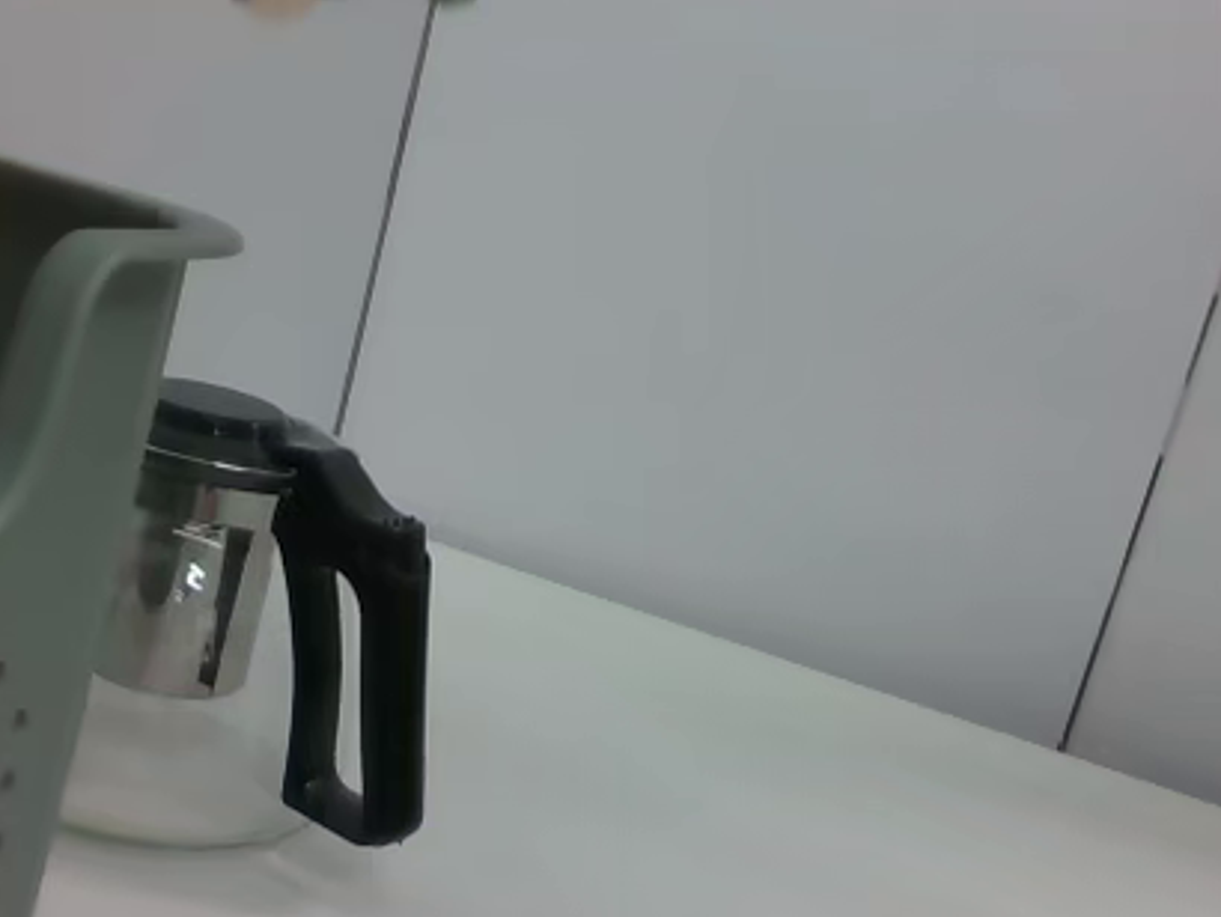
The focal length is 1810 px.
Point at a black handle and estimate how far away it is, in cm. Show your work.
Location: (340, 525)
Edge pixels: (348, 452), (361, 845)
Size in the image = sqrt((361 - 348)**2 + (845 - 452)**2) = 393 px
Physical size ~ 10.8 cm
Depth = focal length * physical size / size in the image = 1810 * 10.8 / 393 = 49.7 cm
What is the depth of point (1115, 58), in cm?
78.3
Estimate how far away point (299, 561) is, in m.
0.491
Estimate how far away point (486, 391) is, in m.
0.895
